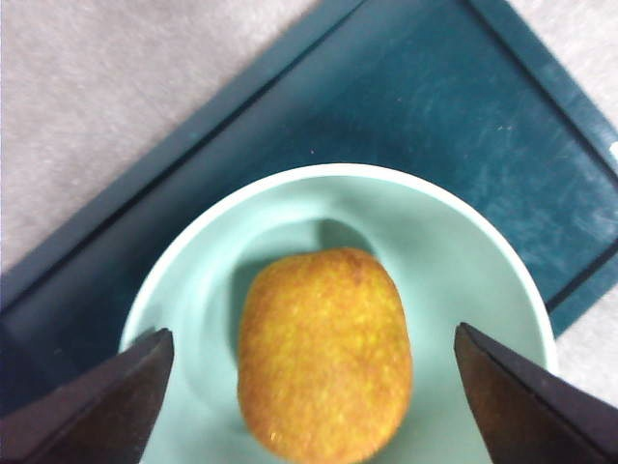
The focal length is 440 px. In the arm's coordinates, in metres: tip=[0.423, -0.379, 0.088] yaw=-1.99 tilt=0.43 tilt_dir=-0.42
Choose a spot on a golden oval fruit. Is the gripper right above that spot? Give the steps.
Golden oval fruit: at (324, 353)
Spot straight below the gripper: (319, 333)
Offset right in the image ≈ 0.001 m
Offset up in the image ≈ -0.005 m
Image right, in the arm's axes = (cos(yaw), sin(yaw)) = (cos(-1.99), sin(-1.99)) = (-0.407, -0.913)
Image up, in the arm's axes = (-sin(yaw), cos(yaw)) = (0.913, -0.407)
Move = offset right · image right + offset up · image up = 0.001 · (-0.407, -0.913) + (-0.005) · (0.913, -0.407) = (-0.005, 0.001) m
Goal = tip + move = (0.423, -0.379) + (-0.005, 0.001) = (0.418, -0.378) m
Distance to move = √((-0.005)² + 0.001²) = 0.005 m
Lined up (within 0.02 m)? 0.005 < 0.02, so yes
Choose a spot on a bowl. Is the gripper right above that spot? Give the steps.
Bowl: at (455, 251)
Spot straight below the gripper: (319, 333)
Offset right in the image ≈ 0.046 m
Offset up in the image ≈ 0.025 m
Image right, in the arm's axes = (cos(yaw), sin(yaw)) = (cos(-1.99), sin(-1.99)) = (-0.407, -0.913)
Image up, in the arm's axes = (-sin(yaw), cos(yaw)) = (0.913, -0.407)
Move = offset right · image right + offset up · image up = 0.046 · (-0.407, -0.913) + 0.025 · (0.913, -0.407) = (0.004, -0.052) m
Goal = tip + move = (0.423, -0.379) + (0.004, -0.052) = (0.427, -0.431) m
Distance to move = √(0.004² + (-0.052)²) = 0.052 m
Lined up (within 0.02 m)? 0.052 ≥ 0.02, so no
